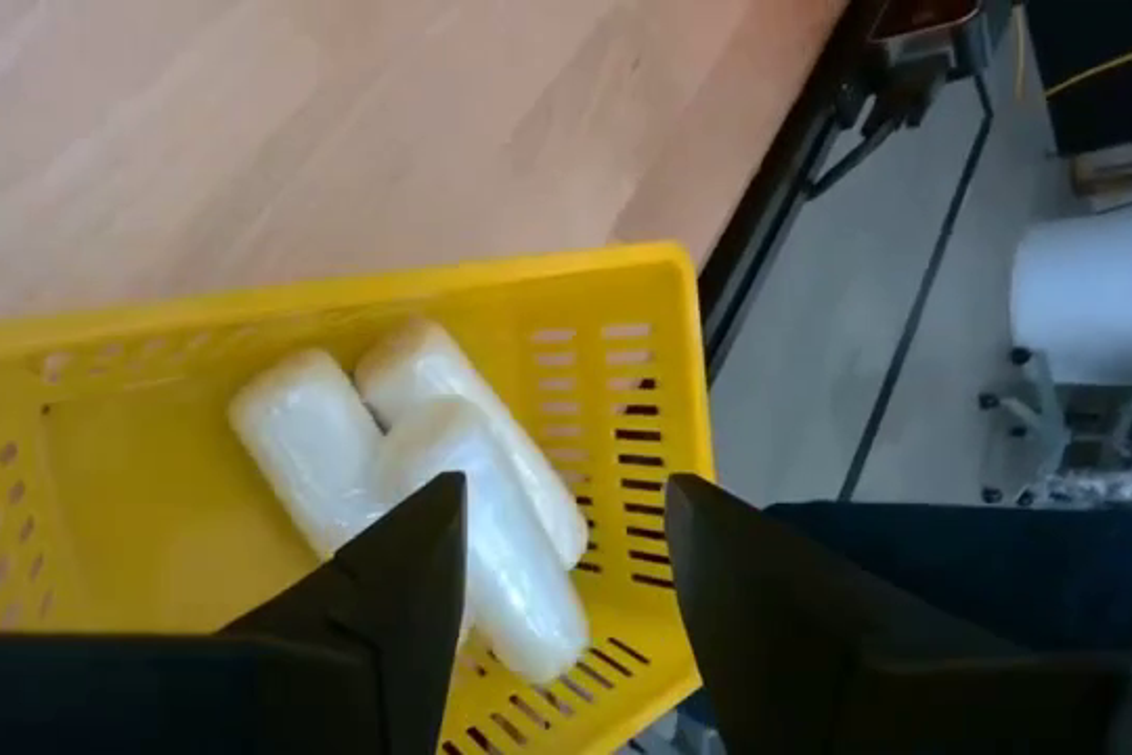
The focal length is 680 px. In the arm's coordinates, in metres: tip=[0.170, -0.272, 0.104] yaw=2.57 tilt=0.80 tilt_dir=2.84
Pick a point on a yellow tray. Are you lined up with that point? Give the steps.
Yellow tray: pixel (76, 399)
Spot straight below the gripper: (340, 437)
Gap right in the image ≈ -0.046 m
Gap up in the image ≈ 0.010 m
Image right, in the arm's axes = (cos(yaw), sin(yaw)) = (cos(2.57), sin(2.57)) = (-0.841, 0.541)
Image up, in the arm's axes = (-sin(yaw), cos(yaw)) = (-0.541, -0.841)
Move = gap right × image right + gap up × image up = -0.046 × (-0.841, 0.541) + 0.010 × (-0.541, -0.841) = (0.033, -0.033) m
Goal = tip + move = (0.170, -0.272) + (0.033, -0.033) = (0.203, -0.305) m
Distance to move = √(0.033² + (-0.033)²) = 0.047 m
Lined up (within 0.02 m)? 0.047 ≥ 0.02, so no
